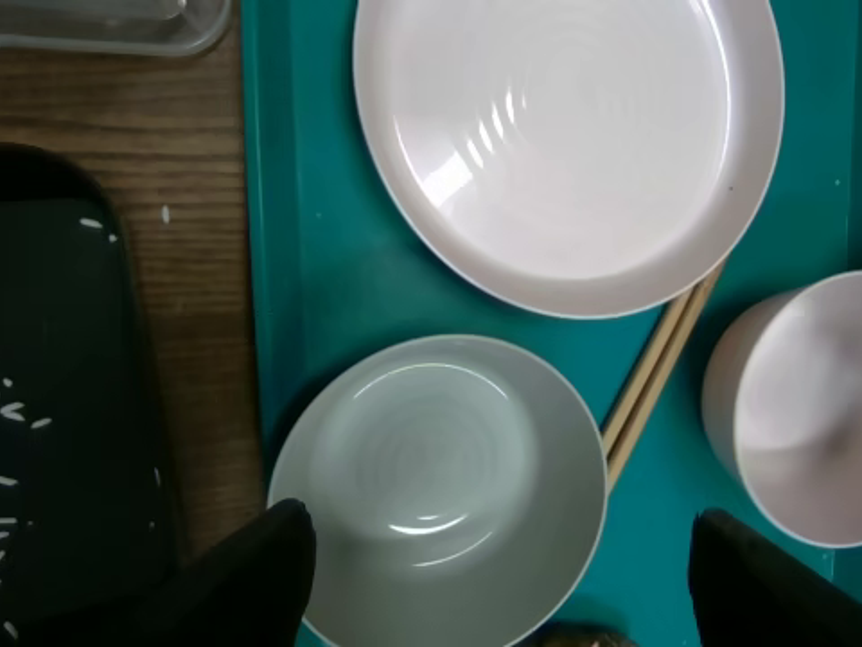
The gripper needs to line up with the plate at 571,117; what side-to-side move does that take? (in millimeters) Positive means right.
29

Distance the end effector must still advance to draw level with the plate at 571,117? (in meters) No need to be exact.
0.19

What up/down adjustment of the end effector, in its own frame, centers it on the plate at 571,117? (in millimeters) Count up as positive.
43

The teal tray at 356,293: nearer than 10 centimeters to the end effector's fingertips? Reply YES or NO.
NO.

